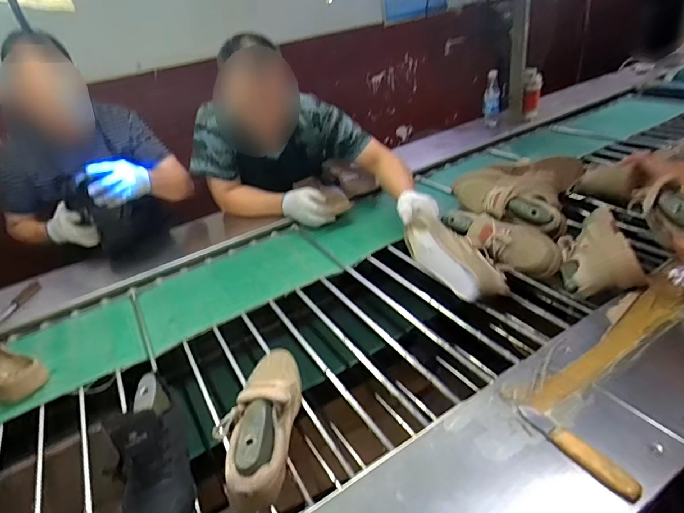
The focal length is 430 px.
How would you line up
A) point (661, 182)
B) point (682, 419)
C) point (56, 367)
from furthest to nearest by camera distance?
point (56, 367) → point (661, 182) → point (682, 419)

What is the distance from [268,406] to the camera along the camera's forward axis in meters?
0.627

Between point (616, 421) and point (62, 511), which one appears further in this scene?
point (62, 511)

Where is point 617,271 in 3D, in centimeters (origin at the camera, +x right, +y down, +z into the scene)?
(52.7, 2.8, 82.8)

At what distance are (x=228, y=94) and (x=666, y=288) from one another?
1.117m

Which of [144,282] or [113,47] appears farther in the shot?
[113,47]

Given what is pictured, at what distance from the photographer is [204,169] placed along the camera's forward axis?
132.6 cm

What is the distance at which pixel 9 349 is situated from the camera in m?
0.980

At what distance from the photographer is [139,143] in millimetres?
1385

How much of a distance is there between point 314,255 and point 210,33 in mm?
1805

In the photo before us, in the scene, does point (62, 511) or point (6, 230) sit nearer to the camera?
point (62, 511)

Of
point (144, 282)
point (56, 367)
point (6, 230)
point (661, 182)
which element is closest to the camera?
point (661, 182)

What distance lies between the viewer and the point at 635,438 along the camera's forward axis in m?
0.584

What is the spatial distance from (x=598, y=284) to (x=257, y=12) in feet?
7.544

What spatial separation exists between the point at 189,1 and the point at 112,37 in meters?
0.424

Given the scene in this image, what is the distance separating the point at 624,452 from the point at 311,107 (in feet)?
3.677

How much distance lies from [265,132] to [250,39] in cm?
25.7

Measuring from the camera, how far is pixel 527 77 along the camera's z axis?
1.687 m

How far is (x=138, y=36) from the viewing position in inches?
84.74

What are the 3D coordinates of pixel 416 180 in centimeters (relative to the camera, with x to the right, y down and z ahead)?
(26.7, -27.1, 154.3)

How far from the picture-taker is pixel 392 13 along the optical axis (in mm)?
2587

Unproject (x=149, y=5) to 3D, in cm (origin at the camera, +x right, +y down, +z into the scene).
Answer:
(-94.0, -122.4, 210.8)

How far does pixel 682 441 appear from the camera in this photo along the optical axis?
0.571 meters
